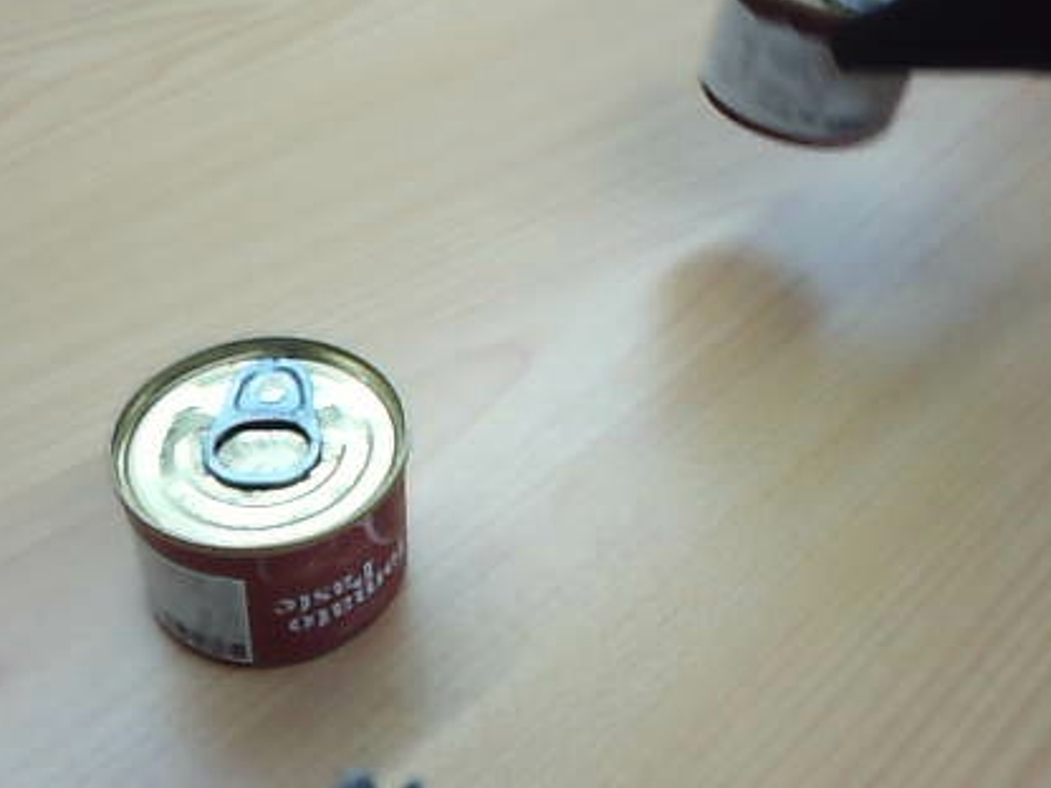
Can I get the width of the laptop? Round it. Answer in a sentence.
I'd need a view that shows the laptop, and this one doesn't.
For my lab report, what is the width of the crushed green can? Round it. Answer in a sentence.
I can't tell, because I don't see any crushed green can.
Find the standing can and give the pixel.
(269, 501)
